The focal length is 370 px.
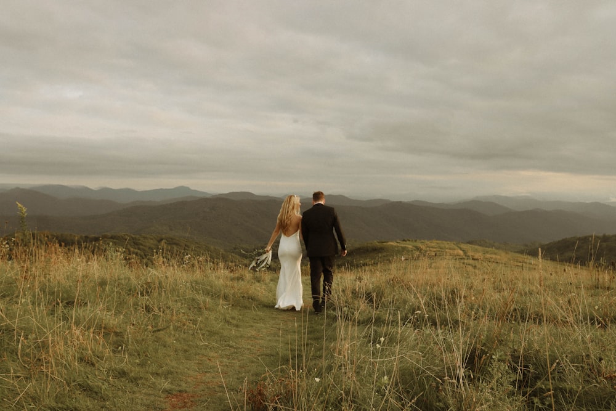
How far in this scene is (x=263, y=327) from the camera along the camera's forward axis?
23.1 feet

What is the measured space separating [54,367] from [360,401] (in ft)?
10.1

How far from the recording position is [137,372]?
4480mm

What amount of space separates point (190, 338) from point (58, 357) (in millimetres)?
1992

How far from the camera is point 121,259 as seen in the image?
32.5 ft

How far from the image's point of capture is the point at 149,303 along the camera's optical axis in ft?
22.0

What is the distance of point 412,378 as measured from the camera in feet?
12.7

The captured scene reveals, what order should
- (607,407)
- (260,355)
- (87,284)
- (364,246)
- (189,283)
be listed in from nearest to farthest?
(607,407), (260,355), (87,284), (189,283), (364,246)

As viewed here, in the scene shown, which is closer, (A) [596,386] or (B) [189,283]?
(A) [596,386]

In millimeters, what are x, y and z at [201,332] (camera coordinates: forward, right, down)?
(6062, -1729, 2053)

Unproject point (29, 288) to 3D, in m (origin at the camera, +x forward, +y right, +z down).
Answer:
(6.20, -4.61, 1.38)

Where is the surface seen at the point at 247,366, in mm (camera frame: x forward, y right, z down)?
(5035, -815, 2160)

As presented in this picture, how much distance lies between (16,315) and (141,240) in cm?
6153

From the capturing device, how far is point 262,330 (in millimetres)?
6820

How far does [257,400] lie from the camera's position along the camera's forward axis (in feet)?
11.8

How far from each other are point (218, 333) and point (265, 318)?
156 cm

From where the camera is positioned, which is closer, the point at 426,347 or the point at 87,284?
the point at 426,347

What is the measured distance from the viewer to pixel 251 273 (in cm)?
1338

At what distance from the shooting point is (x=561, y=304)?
19.1 feet

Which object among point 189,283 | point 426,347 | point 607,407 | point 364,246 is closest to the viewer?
point 607,407

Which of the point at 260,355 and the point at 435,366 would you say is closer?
the point at 435,366

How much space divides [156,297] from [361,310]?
3.88 metres

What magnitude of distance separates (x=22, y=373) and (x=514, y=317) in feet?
22.8
